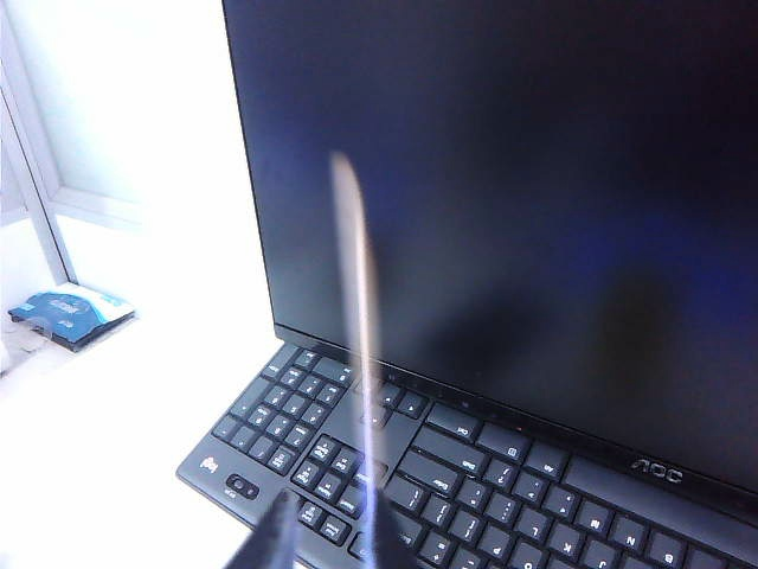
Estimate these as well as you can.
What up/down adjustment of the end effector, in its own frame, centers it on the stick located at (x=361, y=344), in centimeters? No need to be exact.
down 16
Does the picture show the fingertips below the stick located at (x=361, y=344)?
yes
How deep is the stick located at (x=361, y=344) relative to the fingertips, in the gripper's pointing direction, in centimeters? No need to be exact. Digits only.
24
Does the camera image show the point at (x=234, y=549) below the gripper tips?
yes
